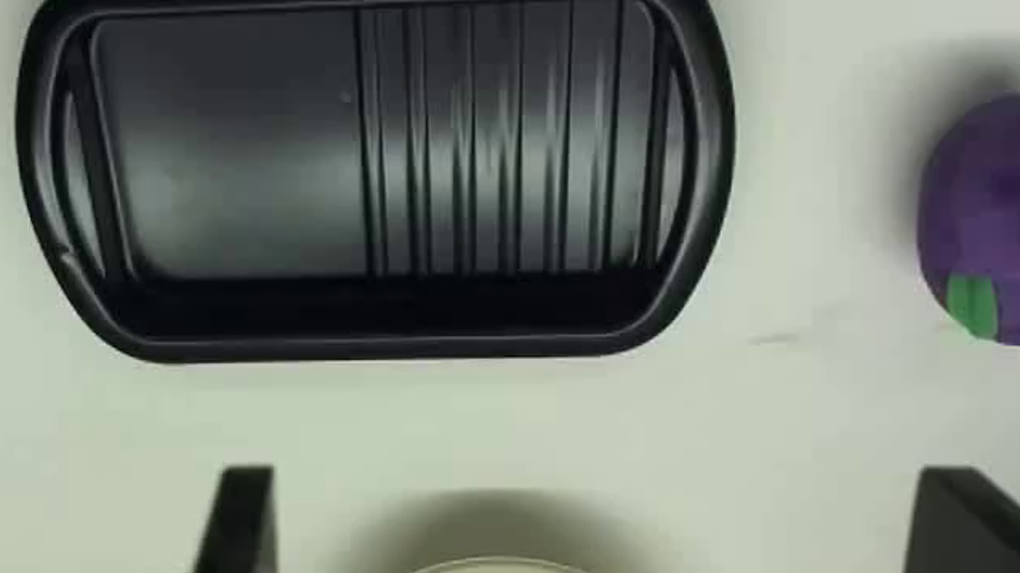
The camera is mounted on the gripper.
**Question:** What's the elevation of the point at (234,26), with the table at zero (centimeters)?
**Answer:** 0 centimetres

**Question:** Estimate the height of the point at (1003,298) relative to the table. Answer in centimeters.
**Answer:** 6 centimetres

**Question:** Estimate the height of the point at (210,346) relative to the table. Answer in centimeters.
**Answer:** 2 centimetres

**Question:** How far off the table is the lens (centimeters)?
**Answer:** 43 centimetres

